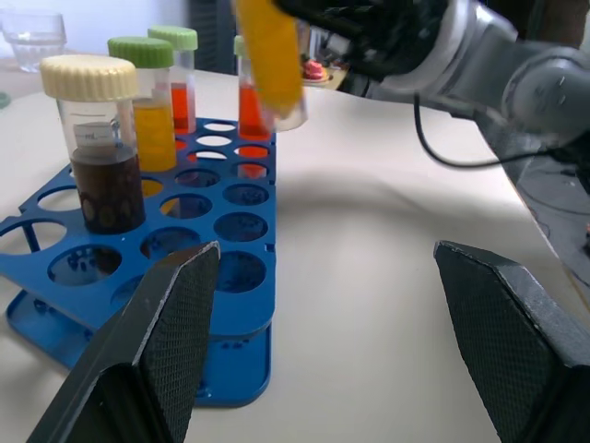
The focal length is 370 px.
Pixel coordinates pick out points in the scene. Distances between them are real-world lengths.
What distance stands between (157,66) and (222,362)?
0.163m

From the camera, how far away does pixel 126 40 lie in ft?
0.666

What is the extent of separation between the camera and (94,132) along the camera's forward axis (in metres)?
0.148

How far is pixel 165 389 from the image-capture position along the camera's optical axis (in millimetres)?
65

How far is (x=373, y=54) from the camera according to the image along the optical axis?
201mm

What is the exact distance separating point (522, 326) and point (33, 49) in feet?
2.389

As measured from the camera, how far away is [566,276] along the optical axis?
0.869ft

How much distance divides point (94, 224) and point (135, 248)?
0.024m

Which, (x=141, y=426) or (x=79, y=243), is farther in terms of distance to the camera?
(x=79, y=243)

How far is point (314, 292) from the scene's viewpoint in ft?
0.716

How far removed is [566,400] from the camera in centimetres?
5.8

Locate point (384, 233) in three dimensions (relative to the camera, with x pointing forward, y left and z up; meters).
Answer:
(0.283, -0.069, -0.008)

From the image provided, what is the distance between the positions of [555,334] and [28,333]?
0.204 metres

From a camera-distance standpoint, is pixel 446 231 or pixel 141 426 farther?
pixel 446 231

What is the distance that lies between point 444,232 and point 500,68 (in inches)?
4.90

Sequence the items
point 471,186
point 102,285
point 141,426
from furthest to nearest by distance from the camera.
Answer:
point 471,186, point 102,285, point 141,426

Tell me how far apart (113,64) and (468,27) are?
0.200 m

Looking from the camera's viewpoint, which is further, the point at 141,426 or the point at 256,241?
the point at 256,241

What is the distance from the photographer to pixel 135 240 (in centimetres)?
17.2

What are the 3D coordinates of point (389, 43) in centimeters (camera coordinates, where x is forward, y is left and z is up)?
(19.6, -5.1, 9.7)

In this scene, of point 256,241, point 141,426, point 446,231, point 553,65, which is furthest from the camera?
point 446,231

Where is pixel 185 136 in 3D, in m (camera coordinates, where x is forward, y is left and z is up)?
(0.292, 0.088, 0.070)

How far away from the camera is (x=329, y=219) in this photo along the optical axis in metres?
0.291
